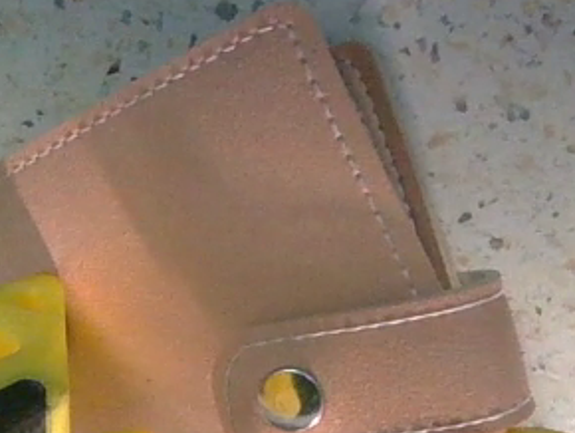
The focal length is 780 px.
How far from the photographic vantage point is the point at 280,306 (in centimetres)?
11.6

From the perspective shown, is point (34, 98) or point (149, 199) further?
point (34, 98)

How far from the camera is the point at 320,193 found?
0.11 metres

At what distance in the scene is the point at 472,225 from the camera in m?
0.13

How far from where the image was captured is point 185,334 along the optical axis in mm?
123

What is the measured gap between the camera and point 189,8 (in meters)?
0.13

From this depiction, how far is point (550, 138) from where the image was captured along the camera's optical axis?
120 millimetres

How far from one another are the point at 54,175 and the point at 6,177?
1.0cm

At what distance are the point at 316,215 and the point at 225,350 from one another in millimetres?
26

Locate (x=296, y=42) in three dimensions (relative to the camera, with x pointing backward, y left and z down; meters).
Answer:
(-0.105, -0.001, -0.024)

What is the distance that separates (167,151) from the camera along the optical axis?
0.12m

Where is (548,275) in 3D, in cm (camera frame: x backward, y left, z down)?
(-12.5, -4.2, 0.9)

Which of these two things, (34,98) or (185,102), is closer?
(185,102)

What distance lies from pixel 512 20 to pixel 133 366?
81 millimetres

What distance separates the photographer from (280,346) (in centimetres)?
11.3

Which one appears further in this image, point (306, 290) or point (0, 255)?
point (0, 255)
